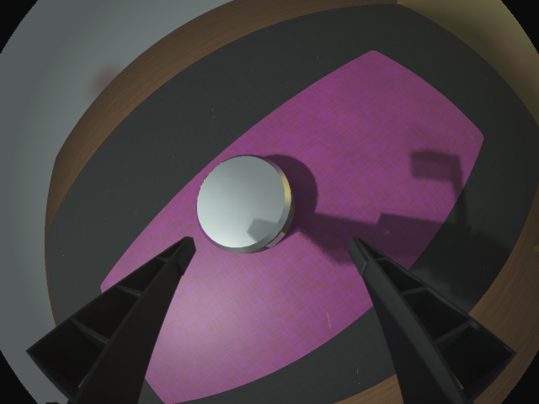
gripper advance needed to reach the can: 4.7 centimetres
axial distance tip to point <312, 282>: 2.6 centimetres
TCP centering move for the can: Left: 2.1 centimetres, up: 0.5 centimetres
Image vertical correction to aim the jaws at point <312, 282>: Down
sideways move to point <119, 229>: Left: 23.3 centimetres
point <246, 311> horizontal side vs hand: Left
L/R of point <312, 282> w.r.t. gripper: Right
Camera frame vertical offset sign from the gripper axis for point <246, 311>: Down
